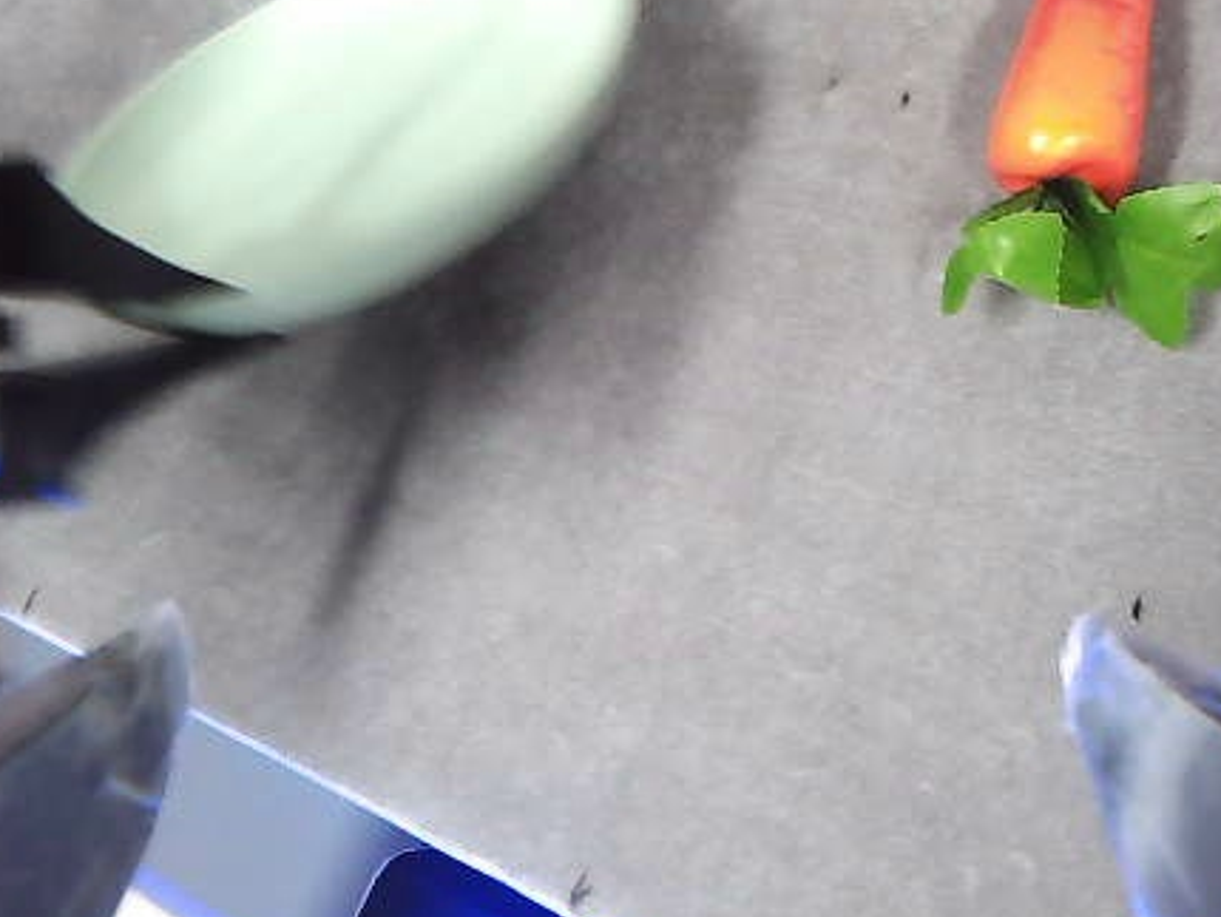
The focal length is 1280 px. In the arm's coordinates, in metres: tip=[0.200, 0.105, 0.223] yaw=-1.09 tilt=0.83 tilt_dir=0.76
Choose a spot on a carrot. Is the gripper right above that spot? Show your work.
Carrot: at (1074, 97)
Where the gripper would land: (878, 843)
Offset right in the image ≈ 0.068 m
Offset up in the image ≈ 0.181 m
Image right, in the arm's axes = (cos(yaw), sin(yaw)) = (cos(-1.09), sin(-1.09)) = (0.462, -0.887)
Image up, in the arm's axes = (-sin(yaw), cos(yaw)) = (0.887, 0.462)
Move = offset right × image right + offset up × image up = 0.068 × (0.462, -0.887) + 0.181 × (0.887, 0.462) = (0.192, 0.023) m
New position = tip + move = (0.200, 0.105) + (0.192, 0.023) = (0.392, 0.128) m
Distance to move = √(0.192² + 0.023²) = 0.193 m
Lined up (within 0.02 m)? 0.193 ≥ 0.02, so no
